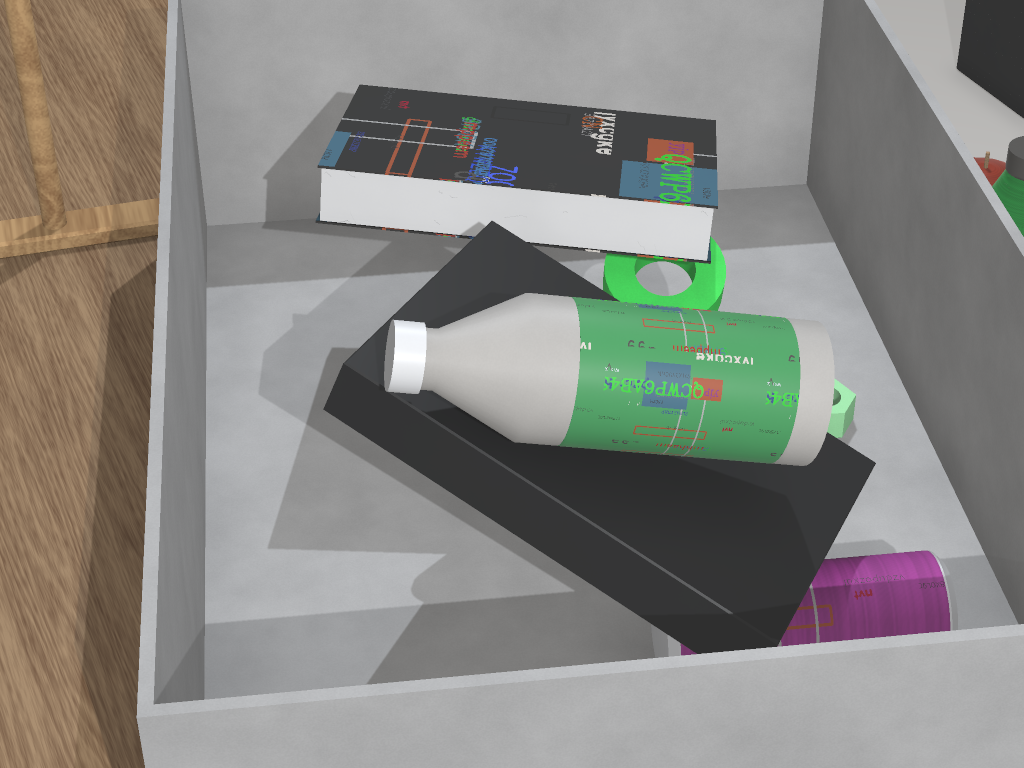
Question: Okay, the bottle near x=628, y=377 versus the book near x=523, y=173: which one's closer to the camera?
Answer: The bottle.

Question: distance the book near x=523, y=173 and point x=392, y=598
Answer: Roughly 22.3 centimeters.

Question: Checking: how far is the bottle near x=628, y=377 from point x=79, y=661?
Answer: Roughly 31.5 centimeters.

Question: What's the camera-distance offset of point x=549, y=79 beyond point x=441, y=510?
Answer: Roughly 19.7 centimeters.

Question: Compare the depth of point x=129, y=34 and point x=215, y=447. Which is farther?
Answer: Point x=129, y=34.

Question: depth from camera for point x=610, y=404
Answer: Roughly 79.9 centimeters.

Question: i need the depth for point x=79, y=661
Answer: Roughly 92.9 centimeters.

